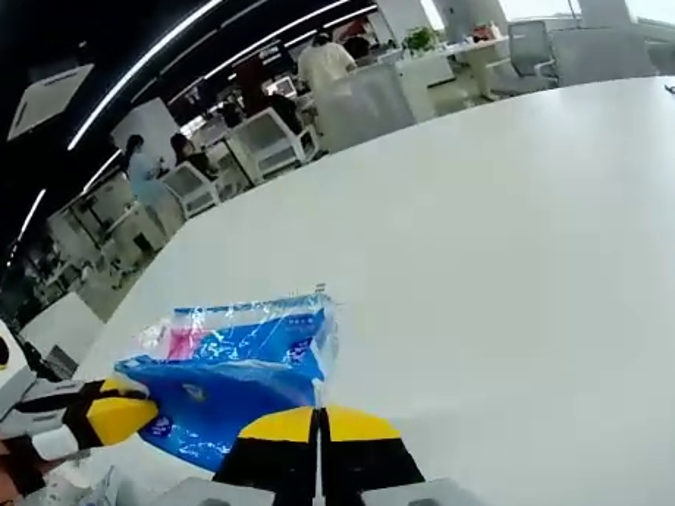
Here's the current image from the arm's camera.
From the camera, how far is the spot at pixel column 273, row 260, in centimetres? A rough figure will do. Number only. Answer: 52
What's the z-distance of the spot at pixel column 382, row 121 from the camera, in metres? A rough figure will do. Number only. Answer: 1.33
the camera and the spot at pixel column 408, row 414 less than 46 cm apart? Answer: Yes.
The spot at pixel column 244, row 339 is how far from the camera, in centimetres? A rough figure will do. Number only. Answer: 17
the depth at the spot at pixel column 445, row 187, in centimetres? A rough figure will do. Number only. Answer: 46
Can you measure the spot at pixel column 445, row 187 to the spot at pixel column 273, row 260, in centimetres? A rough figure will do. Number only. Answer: 31
